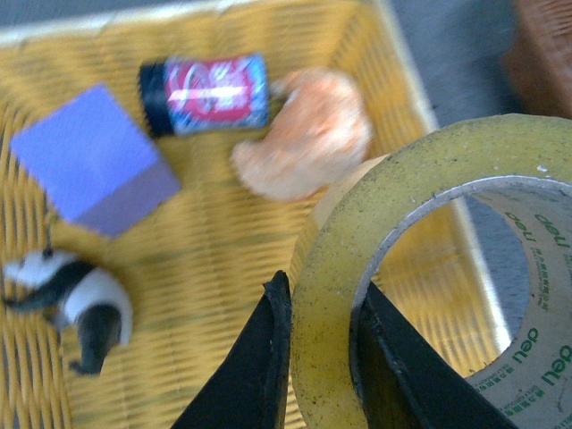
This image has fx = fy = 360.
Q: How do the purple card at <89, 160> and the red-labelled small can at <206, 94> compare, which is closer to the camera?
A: It's the purple card.
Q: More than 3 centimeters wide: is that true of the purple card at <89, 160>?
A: Yes
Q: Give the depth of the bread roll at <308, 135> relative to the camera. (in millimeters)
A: It's roughly 208 millimeters from the lens.
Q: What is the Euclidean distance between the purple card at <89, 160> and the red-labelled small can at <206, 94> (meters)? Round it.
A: Looks like 0.08 meters.
